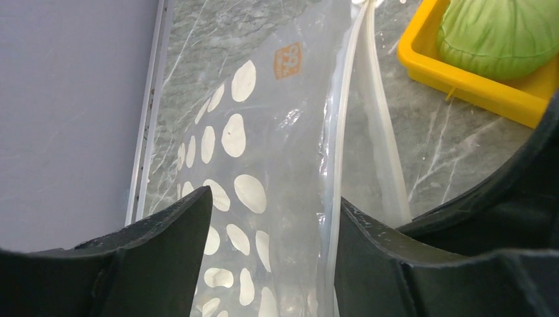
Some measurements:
What distance separates the yellow tray seen at <515, 98> from the camera?
a. 1.23 m
b. 0.40 m
c. 0.23 m
d. 0.70 m
-> c
For alignment with the yellow tray seen at <515, 98>, what lateral step should the arm take?
a. right: 0.20 m
b. left: 0.20 m
-> a
